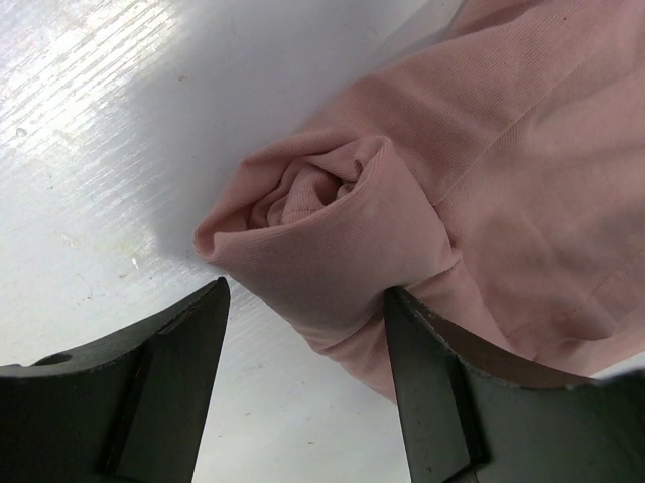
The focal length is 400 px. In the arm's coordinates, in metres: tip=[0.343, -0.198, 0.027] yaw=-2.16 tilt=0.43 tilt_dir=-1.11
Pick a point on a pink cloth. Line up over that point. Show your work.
Pink cloth: pixel (471, 178)
Where the gripper would land: (305, 290)
Offset right in the picture ≈ 0.062 m
Offset up in the picture ≈ 0.039 m
Picture right, in the arm's axes = (cos(yaw), sin(yaw)) = (cos(-2.16), sin(-2.16)) = (-0.556, -0.831)
Picture up, in the arm's axes = (-sin(yaw), cos(yaw)) = (0.831, -0.556)
Move = offset right · picture right + offset up · picture up = 0.062 · (-0.556, -0.831) + 0.039 · (0.831, -0.556) = (-0.002, -0.073) m
Target = tip + move = (0.343, -0.198) + (-0.002, -0.073) = (0.341, -0.271) m
Length of the move = √((-0.002)² + (-0.073)²) = 0.073 m
Lined up before the move (within 0.02 m)? 0.073 ≥ 0.02, so no
